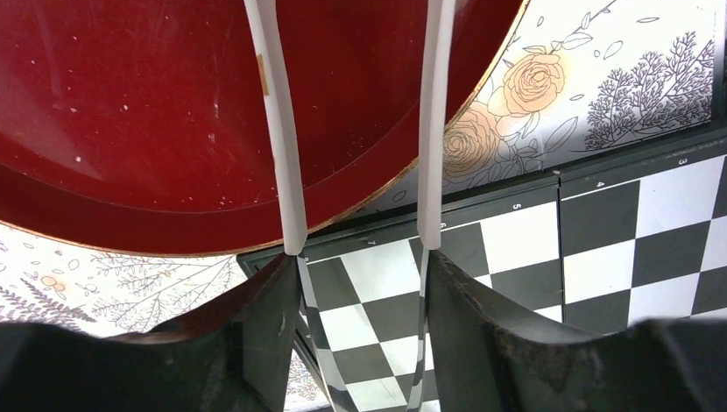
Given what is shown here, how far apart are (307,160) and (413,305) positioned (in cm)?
9.9

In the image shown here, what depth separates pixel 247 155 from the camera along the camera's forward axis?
0.18m

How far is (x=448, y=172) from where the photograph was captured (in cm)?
18.9

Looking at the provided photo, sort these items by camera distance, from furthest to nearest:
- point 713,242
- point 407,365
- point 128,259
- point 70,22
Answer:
point 407,365 → point 128,259 → point 713,242 → point 70,22

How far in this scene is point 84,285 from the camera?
0.23 meters

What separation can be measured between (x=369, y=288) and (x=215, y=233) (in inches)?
3.30

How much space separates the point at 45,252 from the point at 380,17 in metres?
0.23

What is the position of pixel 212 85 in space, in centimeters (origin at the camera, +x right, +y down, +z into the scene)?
(-6.5, -5.2, 16.2)

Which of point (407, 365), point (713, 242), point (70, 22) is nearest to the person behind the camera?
point (70, 22)

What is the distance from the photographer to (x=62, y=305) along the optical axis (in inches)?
9.45

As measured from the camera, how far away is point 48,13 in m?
0.15

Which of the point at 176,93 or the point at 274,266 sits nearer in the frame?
the point at 274,266

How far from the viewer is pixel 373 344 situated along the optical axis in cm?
22.9

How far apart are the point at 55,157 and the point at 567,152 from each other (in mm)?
246

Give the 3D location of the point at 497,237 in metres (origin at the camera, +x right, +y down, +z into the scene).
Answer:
(0.066, 0.015, 0.185)

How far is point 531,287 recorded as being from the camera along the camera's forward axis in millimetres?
204

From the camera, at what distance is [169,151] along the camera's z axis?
0.18 metres

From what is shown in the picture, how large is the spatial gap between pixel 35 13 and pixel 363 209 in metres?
0.16

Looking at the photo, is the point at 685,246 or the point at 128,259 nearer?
the point at 685,246

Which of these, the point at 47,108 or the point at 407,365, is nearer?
the point at 47,108

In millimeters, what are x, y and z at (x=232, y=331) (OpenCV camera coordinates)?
(-25, 24, 72)

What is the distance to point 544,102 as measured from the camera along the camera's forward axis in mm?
170

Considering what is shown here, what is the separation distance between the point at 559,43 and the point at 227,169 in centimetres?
15.8
